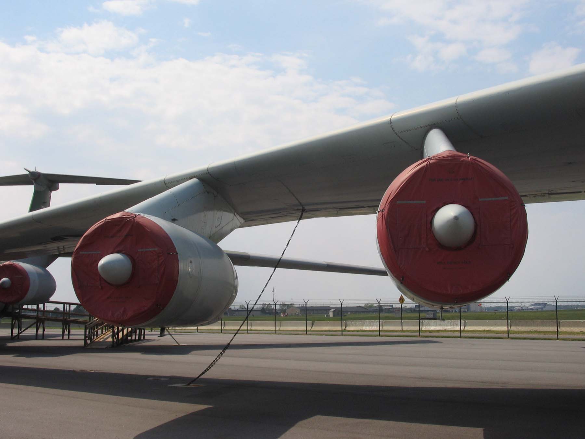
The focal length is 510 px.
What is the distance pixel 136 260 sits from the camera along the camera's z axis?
6.70 m

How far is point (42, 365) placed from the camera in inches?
558

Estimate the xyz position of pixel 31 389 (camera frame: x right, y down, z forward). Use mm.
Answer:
(-5011, 3248, 9766)

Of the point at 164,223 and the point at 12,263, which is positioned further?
the point at 12,263

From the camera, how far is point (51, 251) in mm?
14562

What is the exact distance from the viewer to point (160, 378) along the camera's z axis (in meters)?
11.4

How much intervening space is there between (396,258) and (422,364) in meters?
9.22

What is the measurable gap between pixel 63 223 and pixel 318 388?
6268 millimetres

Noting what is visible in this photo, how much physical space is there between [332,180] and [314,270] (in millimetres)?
8603

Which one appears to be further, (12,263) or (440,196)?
(12,263)

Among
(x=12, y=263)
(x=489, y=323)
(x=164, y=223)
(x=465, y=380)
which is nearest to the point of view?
(x=164, y=223)

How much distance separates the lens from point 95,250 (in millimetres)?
6852

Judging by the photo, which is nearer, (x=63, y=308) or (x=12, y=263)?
(x=12, y=263)

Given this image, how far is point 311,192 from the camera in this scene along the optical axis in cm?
935

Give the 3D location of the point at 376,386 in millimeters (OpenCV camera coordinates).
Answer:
(1635, 3266, 9953)

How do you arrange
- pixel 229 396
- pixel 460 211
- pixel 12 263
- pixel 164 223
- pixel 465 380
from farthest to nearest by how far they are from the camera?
pixel 12 263
pixel 465 380
pixel 229 396
pixel 164 223
pixel 460 211

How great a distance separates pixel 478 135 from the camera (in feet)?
22.6

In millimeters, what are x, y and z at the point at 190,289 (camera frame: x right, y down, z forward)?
(-1417, 966, 7062)

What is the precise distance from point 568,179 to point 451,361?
7.49 m

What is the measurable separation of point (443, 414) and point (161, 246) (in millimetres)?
4655

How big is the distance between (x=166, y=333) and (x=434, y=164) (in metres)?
30.7

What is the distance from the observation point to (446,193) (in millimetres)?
5266

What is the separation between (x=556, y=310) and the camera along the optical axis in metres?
25.4
